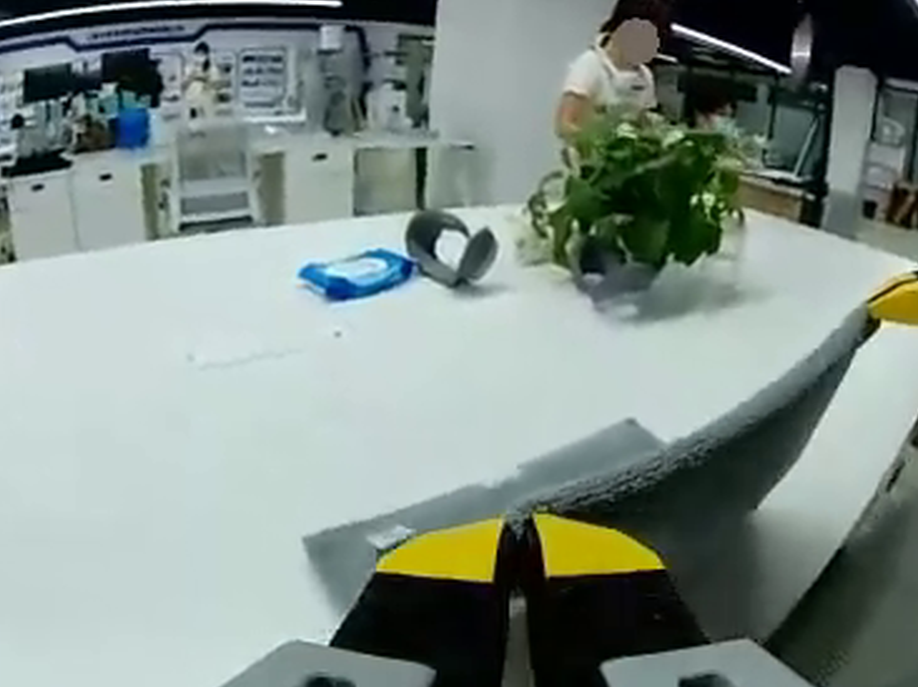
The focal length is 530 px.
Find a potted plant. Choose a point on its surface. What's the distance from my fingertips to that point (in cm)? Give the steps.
Where the fingertips would meet: pixel (526, 481), depth ≈ 12.4 cm
Potted plant: pixel (638, 199), depth ≈ 85.3 cm
Forward = object depth - fingertip depth = 85.3 - 12.4 = 72.9 cm
Right of the fingertips ≈ 16.9 cm
Down from the fingertips ≈ -17.7 cm
Total distance = sqrt(forward^2 + right^2 + down^2) = sqrt(72.9^2 + 16.9^2 + (-17.7)^2) = 76.9 cm
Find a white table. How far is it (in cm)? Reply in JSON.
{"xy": [131, 445], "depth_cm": 37.9}
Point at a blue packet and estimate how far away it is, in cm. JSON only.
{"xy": [357, 272], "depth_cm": 82.2}
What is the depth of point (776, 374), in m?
0.665
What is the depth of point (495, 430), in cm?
50.9
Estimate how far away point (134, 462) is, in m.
0.360
